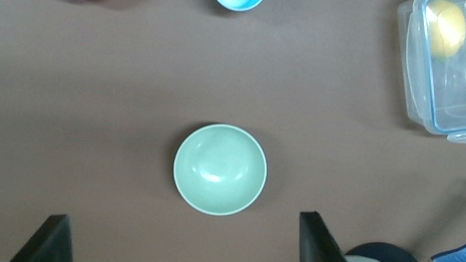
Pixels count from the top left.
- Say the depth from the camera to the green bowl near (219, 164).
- 60.7 centimeters
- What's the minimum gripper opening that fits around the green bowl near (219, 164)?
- 13.8 centimeters
